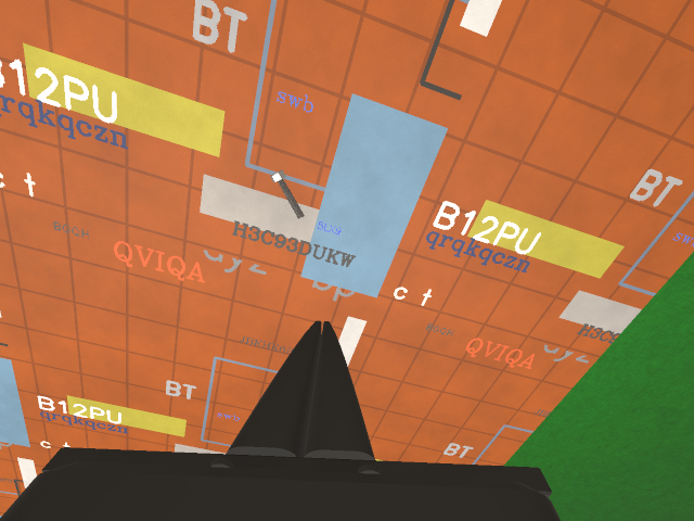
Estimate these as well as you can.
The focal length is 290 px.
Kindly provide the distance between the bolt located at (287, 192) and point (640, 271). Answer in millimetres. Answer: That's roughly 304 mm.
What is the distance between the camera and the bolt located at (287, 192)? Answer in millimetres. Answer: I'd say 215 mm.
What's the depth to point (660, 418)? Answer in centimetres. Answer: 143.3 cm from the camera.
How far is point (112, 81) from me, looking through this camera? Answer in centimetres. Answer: It's roughly 19.2 cm from the lens.
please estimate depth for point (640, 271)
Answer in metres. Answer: It's about 0.248 m away.
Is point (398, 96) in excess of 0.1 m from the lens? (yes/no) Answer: Yes.
